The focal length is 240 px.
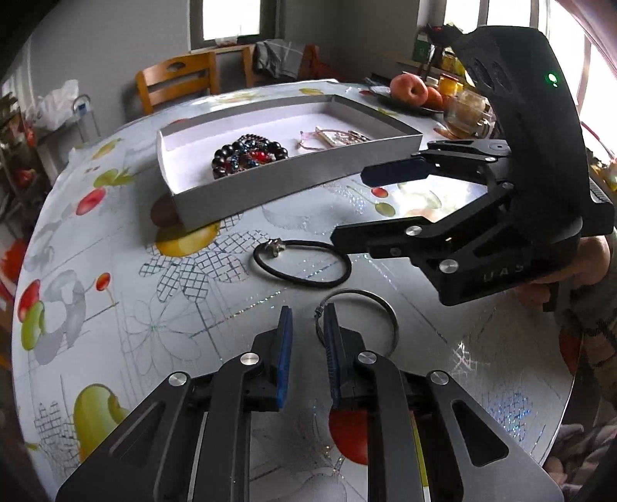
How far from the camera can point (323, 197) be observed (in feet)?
0.68

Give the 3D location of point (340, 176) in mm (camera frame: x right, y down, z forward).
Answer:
(31, -78, 224)

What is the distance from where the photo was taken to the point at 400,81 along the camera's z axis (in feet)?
1.34

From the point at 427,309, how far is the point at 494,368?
68mm

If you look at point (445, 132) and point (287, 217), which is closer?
point (287, 217)

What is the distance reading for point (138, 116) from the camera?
83.5 cm

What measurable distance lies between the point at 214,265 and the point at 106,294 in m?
0.09

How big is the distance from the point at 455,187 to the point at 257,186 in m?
0.23

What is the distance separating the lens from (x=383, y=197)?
21.4 centimetres

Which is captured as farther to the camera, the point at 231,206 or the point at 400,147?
the point at 400,147

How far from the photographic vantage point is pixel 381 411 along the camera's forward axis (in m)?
0.05

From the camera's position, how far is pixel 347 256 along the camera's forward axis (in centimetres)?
16.2

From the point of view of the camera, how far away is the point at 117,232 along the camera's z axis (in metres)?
0.17

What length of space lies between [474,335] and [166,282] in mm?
215

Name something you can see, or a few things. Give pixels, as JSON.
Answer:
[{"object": "black cord bracelet", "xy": [308, 284]}, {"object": "thin silver bangle", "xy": [389, 312]}]

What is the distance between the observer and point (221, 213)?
0.17m

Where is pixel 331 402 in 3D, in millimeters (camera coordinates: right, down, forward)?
(11, 74, 103)

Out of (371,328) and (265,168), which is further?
(265,168)
